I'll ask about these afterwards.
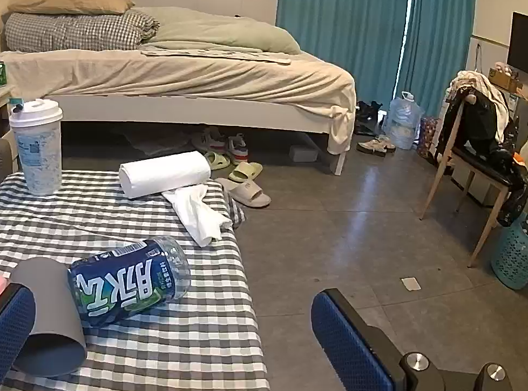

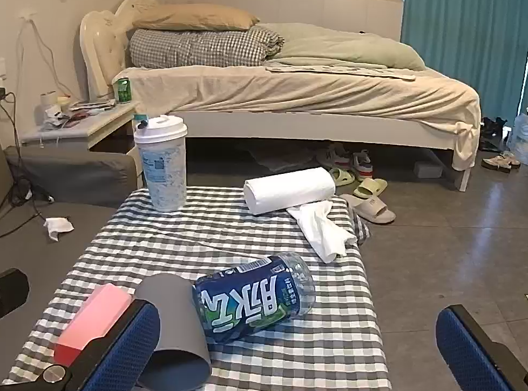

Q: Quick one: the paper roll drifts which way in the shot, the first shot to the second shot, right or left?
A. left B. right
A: B
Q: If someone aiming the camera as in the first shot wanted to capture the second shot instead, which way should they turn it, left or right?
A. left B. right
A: A
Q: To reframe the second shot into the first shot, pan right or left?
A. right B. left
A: A
